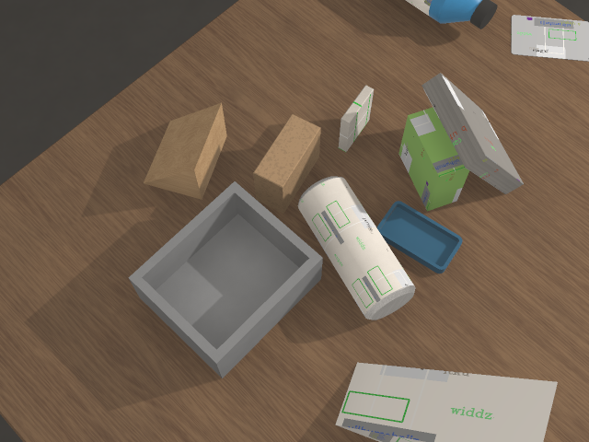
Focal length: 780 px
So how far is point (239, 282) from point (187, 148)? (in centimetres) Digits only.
14.0

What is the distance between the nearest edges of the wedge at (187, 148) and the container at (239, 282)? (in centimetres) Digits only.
3.2

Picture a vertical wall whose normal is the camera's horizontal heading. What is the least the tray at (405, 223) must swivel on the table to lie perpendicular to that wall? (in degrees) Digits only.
55

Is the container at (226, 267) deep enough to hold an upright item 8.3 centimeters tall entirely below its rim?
No.

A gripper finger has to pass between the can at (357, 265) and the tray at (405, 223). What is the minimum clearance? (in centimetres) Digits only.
0.9

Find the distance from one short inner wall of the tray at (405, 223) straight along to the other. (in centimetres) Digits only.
7.0

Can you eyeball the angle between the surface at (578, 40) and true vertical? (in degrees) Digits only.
90

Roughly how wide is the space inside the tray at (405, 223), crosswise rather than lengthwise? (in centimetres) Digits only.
3.5

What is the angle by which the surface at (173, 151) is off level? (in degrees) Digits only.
45

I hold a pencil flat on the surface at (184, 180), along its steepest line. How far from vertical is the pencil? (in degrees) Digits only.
0

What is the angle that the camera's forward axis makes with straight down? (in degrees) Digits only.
24

